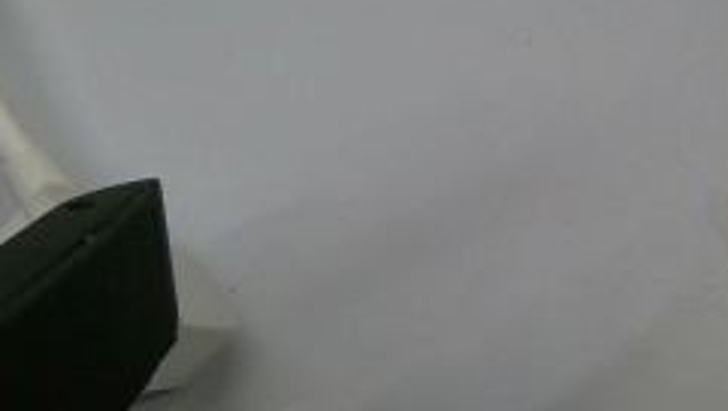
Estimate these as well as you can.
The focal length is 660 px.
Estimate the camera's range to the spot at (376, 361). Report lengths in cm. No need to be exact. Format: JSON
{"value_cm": 14}

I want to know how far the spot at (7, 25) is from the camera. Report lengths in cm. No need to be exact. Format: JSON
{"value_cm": 19}

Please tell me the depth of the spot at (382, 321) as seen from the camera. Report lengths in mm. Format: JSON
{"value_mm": 143}

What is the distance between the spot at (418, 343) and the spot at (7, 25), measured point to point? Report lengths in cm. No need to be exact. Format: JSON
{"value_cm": 14}

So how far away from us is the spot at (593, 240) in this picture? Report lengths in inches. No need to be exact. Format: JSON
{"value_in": 6}

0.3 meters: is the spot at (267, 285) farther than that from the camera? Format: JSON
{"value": false}

